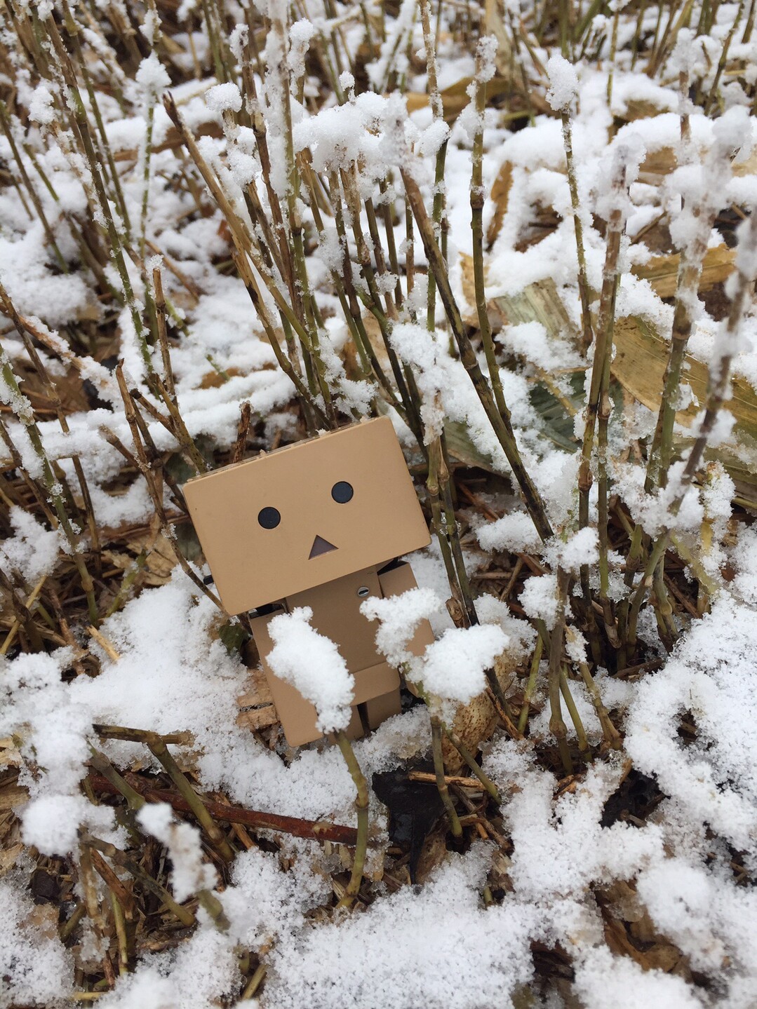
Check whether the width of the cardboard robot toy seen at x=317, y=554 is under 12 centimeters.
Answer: yes
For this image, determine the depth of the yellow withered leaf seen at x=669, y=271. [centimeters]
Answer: 31 centimeters or so.
